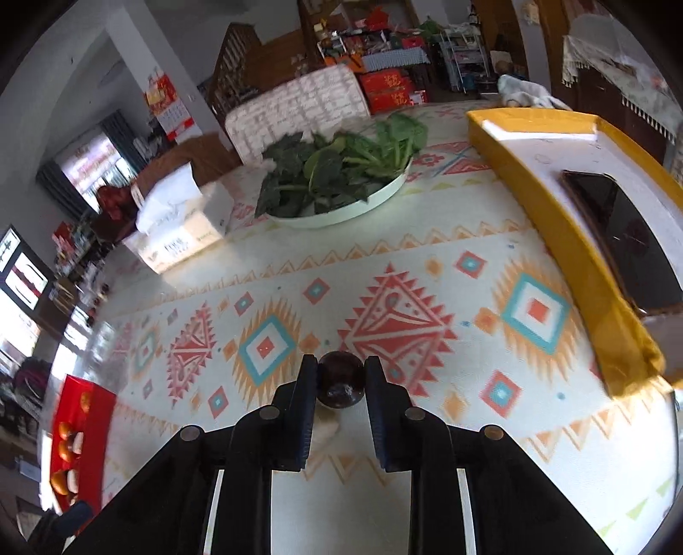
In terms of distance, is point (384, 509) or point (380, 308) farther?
point (380, 308)

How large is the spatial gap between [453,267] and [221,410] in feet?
0.63

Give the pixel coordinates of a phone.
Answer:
[623, 239]

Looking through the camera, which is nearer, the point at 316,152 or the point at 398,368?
the point at 398,368

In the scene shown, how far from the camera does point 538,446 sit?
0.276ft

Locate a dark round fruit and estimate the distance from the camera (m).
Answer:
[340,379], 0.118 m

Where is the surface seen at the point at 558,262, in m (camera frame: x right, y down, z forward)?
(0.149, -0.022, 0.129)

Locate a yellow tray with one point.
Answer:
(568, 248)

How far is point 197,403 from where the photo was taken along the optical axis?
0.571 feet

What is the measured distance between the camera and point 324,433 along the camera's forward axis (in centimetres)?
13.2

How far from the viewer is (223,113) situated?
7.822 feet

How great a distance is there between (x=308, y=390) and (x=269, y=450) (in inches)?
1.15

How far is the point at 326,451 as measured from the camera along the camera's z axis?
0.12 m

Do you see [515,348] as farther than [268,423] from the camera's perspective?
Yes

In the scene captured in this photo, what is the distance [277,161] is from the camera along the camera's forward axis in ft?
0.87

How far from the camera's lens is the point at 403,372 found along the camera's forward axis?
138 mm

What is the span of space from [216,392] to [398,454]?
0.516 feet

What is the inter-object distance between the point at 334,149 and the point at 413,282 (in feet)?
0.45

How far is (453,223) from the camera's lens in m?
0.19

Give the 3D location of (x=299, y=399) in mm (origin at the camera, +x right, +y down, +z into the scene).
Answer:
(-14, 37, 88)
